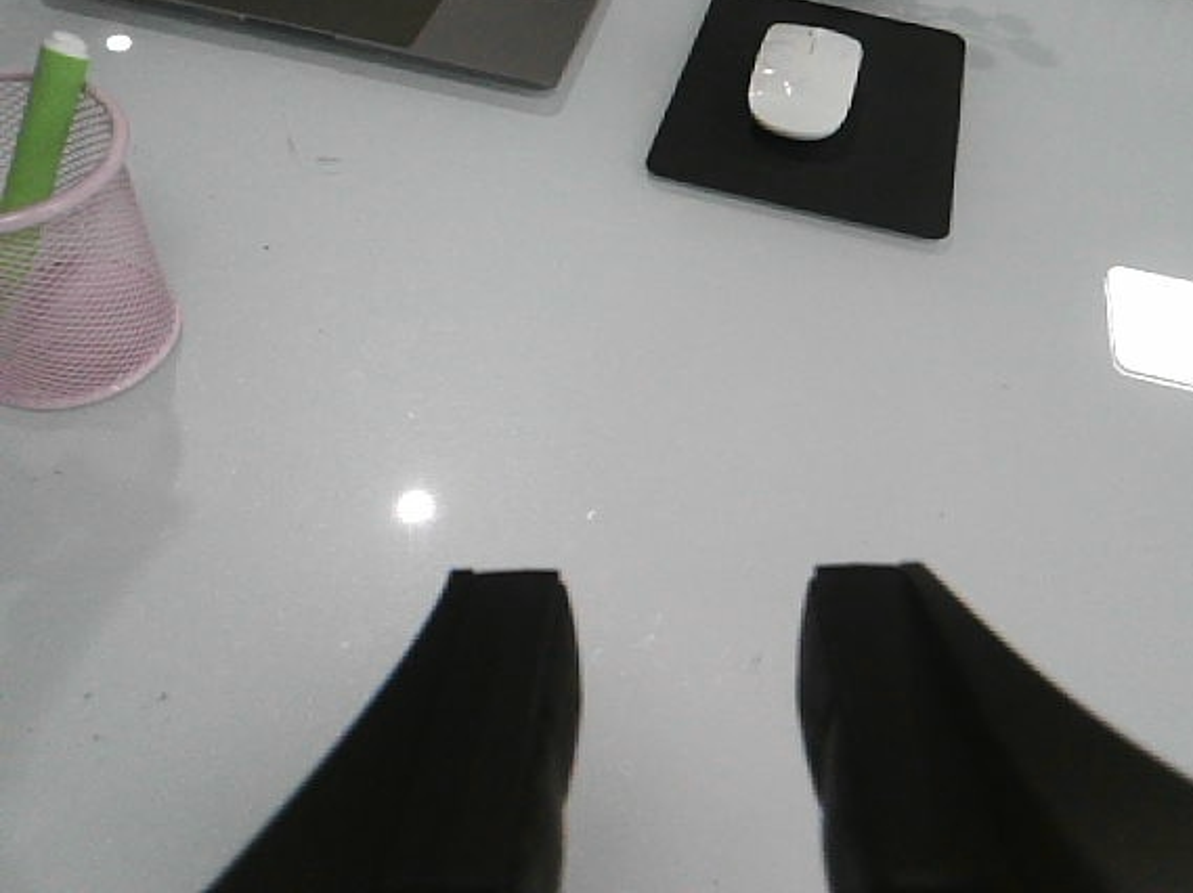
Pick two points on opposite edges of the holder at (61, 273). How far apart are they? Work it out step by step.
True span ≈ 12.1 cm
Opposite edges: (90, 89), (90, 403)
Span in the image = 403 − 89 = 314 px
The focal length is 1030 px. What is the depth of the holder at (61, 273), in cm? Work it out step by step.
Distance from the camera = focal length × true span ÷ span in the image = 1030 × 12.1 ÷ 314 = 39.7 cm
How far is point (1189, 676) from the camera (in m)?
0.389
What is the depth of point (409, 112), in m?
0.558
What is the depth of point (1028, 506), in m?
0.433
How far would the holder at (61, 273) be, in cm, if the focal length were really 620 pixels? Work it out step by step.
Distance from the camera = focal length × true span ÷ span in the image = 620 × 12.1 ÷ 314 = 23.9 cm
